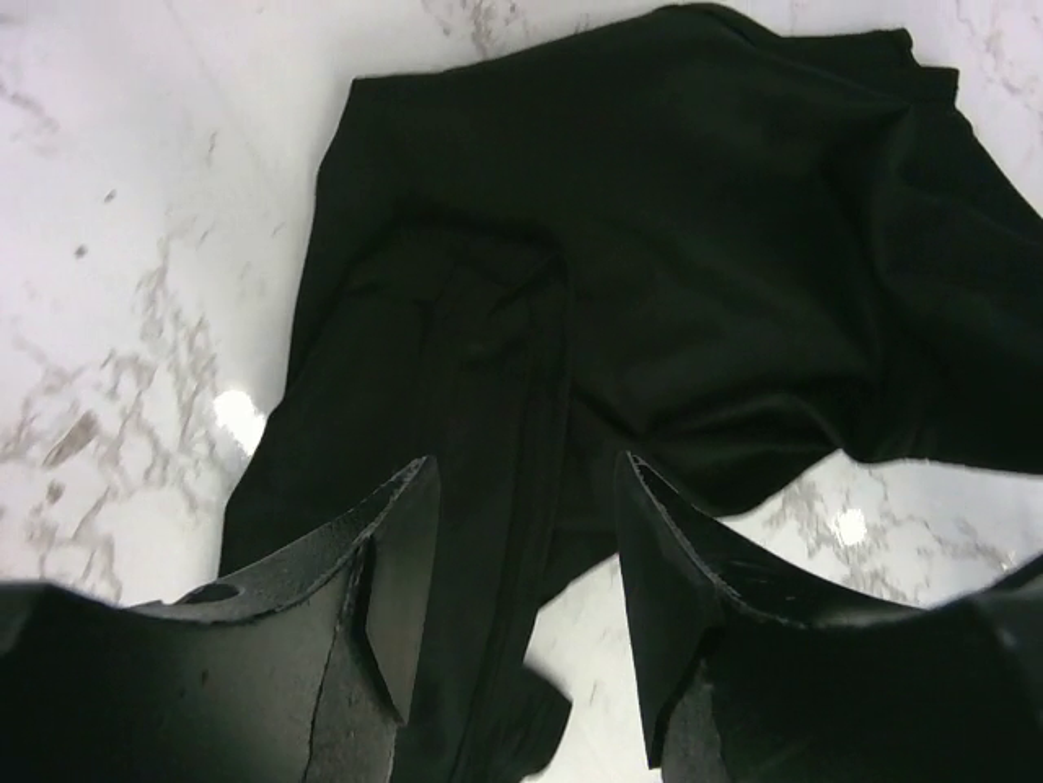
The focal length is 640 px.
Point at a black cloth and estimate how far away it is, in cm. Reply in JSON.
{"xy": [690, 237], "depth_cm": 26.3}
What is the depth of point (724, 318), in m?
0.277
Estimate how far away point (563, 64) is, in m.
0.240
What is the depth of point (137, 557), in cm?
25.3
